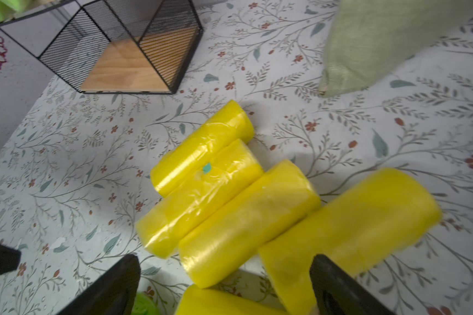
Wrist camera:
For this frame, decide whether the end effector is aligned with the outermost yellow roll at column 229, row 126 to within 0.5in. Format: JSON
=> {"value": false}
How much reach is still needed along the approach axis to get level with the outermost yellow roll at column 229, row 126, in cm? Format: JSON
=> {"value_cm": 14.6}
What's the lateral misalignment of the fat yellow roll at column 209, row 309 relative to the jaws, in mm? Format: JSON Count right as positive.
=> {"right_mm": -13}
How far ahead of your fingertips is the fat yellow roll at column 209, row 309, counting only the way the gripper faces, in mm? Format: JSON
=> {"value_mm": 20}
